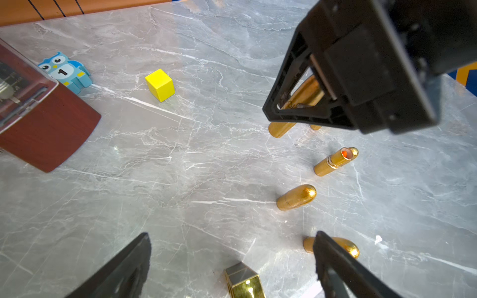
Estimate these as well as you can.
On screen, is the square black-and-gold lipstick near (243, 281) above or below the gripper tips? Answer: below
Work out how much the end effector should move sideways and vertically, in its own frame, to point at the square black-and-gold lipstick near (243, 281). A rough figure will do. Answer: right: 1cm, down: 7cm
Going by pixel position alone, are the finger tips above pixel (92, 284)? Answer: yes
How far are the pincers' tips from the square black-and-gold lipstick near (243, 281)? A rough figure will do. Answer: 7cm
